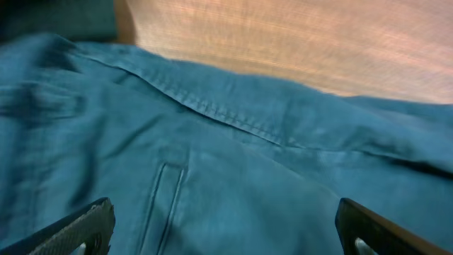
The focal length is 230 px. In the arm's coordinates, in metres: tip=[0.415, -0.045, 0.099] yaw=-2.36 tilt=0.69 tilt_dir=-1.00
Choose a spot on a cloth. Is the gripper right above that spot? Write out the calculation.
Cloth: at (224, 154)
Where the gripper would land: (203, 192)
Gap right in the picture ≈ 0.017 m
Gap up in the picture ≈ 0.034 m
Picture right, in the arm's axes = (cos(yaw), sin(yaw)) = (cos(-2.36), sin(-2.36)) = (-0.710, -0.704)
Picture up, in the arm's axes = (-sin(yaw), cos(yaw)) = (0.704, -0.710)
Move = gap right × picture right + gap up × picture up = 0.017 × (-0.710, -0.704) + 0.034 × (0.704, -0.710) = (0.012, -0.036) m
Target = tip + move = (0.415, -0.045) + (0.012, -0.036) = (0.427, -0.081) m
Length of the move = √(0.012² + (-0.036)²) = 0.038 m
Lined up (within 0.02 m)? 0.038 ≥ 0.02, so no
